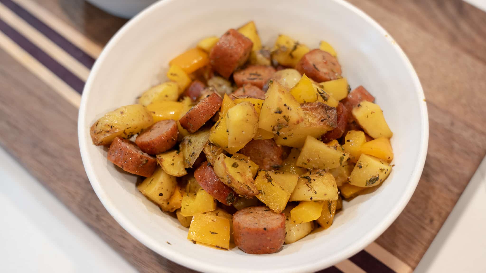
<question>When you look at this photo, can you tell me which of the two, the diced potato chunk at 120,124 or the spot at 480,130, is positioned farther away from the camera that took it?</question>
<answer>spot at 480,130</answer>
<question>Check which of the spot at 165,62 and the spot at 298,228 is farther from the camera.</question>
<answer>spot at 165,62</answer>
<question>Which sits in front relative to the camera, the spot at 387,129 or the browned sausage slice at 258,229?</question>
<answer>browned sausage slice at 258,229</answer>
<question>Give the 3D distance separating the spot at 298,228 and the browned sausage slice at 258,229. (in mm)</question>
<answer>28</answer>
<question>Now find how far the spot at 387,129 is from the diced potato chunk at 120,124. (in mm)</question>
<answer>148</answer>
